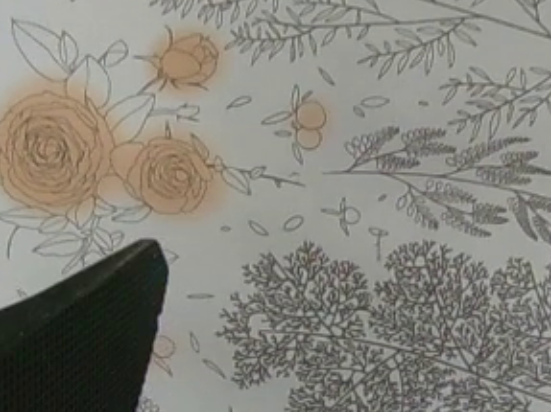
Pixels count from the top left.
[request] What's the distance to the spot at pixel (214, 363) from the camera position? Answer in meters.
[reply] 0.276 meters
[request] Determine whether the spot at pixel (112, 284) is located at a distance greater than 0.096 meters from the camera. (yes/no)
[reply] Yes
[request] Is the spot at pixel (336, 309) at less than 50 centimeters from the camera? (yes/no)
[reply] Yes
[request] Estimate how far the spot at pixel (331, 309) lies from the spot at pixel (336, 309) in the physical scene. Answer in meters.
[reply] 0.002 meters
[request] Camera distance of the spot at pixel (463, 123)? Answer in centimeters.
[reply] 24.6 centimeters
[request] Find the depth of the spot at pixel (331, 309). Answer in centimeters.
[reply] 26.6 centimeters
